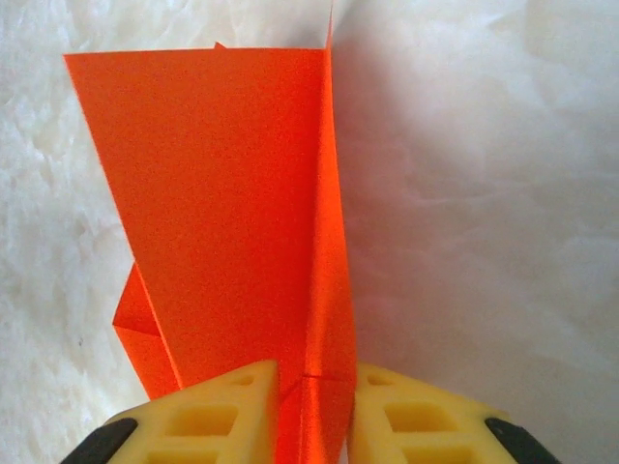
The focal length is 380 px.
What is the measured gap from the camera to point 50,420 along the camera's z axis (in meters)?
0.247

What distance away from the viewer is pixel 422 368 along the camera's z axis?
0.103 metres

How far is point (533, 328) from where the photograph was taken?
3.43 inches

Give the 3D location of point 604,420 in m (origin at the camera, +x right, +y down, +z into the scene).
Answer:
(0.062, 0.039, 0.079)

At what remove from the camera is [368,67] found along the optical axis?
113 millimetres

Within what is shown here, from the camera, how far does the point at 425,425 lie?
0.073 metres

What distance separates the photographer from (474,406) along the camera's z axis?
0.068m

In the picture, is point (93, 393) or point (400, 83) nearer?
point (400, 83)

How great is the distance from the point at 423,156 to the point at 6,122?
0.348m

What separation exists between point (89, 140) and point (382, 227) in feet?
0.629

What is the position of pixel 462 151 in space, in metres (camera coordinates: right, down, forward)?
(0.039, -0.022, 0.097)

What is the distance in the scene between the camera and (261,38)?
13.9 centimetres

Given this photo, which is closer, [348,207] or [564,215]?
[564,215]

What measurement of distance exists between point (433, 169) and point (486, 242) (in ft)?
0.076

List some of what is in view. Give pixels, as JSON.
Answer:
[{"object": "paper plane", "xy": [232, 213]}]

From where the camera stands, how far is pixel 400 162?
107 mm

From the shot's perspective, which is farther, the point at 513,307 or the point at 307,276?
the point at 307,276

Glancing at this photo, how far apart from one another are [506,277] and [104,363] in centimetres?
20.5
